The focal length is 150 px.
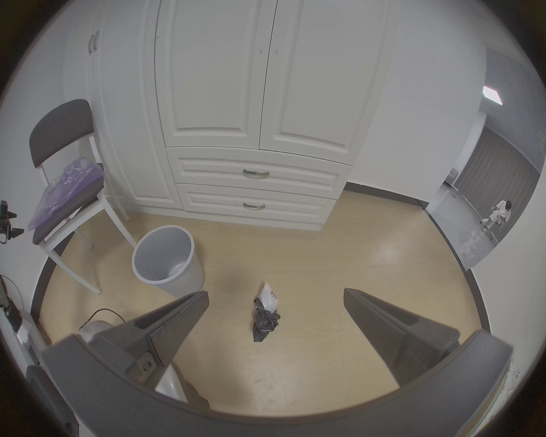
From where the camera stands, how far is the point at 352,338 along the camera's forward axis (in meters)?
0.474

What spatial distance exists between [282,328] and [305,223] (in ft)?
1.769

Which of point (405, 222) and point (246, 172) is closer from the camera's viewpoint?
point (246, 172)

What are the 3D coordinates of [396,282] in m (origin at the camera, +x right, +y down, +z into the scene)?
(0.741, 0.376, 0.680)

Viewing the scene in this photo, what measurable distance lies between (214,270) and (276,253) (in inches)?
12.47

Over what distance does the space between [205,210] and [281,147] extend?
518mm

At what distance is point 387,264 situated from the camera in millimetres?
765

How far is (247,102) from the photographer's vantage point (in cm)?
40.6

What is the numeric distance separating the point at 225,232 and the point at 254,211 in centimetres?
20.6

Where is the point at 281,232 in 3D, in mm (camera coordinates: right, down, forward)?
(48, 78, 847)

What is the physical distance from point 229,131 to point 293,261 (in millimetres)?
642

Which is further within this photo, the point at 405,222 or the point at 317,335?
the point at 405,222

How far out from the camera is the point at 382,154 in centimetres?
101.8

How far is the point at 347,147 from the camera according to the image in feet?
1.654

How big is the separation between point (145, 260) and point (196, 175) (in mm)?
408

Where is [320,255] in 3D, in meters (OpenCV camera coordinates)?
(0.256, 0.196, 0.767)

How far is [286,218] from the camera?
0.797 metres

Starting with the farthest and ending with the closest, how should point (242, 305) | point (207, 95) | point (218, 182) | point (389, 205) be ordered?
point (389, 205)
point (218, 182)
point (242, 305)
point (207, 95)

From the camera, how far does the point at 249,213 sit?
0.774 metres

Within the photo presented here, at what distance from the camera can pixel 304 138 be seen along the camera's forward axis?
1.616 feet

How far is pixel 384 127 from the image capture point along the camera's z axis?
0.861m

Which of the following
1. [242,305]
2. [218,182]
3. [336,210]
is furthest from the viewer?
[336,210]
